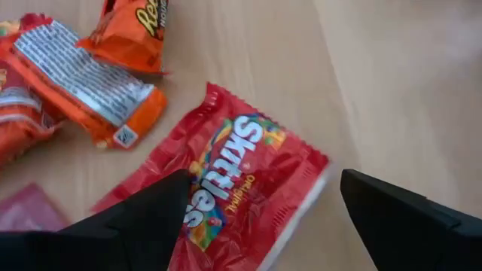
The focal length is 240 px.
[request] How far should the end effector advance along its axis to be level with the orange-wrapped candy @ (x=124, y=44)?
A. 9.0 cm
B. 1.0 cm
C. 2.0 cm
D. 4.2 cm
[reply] C.
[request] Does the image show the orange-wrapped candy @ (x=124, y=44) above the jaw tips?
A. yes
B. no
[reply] A.
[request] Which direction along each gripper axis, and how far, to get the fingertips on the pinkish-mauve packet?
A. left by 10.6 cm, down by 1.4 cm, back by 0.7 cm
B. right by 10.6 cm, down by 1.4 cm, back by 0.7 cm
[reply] A.
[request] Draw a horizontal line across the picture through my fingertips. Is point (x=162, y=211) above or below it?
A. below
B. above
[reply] A.
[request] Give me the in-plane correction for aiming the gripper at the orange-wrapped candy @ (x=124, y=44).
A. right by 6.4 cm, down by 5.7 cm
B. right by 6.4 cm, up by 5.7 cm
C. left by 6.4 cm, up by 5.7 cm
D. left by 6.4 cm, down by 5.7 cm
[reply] C.
